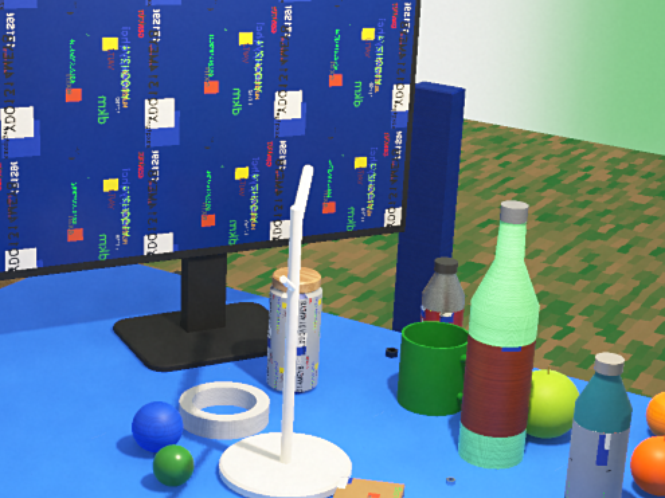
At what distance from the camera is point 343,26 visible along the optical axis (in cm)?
179.4

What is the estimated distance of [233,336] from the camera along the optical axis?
72.42 inches

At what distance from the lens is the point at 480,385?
1513 millimetres

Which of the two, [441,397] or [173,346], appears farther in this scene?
[173,346]

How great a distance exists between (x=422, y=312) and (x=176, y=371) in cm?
32.2

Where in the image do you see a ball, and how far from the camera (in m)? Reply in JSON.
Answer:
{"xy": [173, 465], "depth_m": 1.447}

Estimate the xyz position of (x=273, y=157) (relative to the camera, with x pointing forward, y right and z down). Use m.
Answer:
(1.808, -0.078, -0.120)

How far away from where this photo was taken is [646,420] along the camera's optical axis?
5.331 feet

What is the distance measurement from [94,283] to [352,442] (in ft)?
1.970

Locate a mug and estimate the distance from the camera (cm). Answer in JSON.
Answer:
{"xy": [431, 368], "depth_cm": 163.9}

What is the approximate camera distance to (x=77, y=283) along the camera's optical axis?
6.635 feet

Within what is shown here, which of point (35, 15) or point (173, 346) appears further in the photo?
point (173, 346)

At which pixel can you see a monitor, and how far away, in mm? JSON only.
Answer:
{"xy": [188, 129], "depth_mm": 1739}

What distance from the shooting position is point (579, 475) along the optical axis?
142.7 centimetres

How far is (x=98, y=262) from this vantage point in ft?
5.710

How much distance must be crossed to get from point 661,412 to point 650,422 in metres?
0.020

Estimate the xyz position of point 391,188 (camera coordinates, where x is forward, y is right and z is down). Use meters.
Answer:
(1.910, 0.082, -0.084)

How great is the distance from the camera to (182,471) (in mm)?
1450

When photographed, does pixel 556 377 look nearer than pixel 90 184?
Yes

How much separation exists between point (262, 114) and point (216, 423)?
16.91 inches
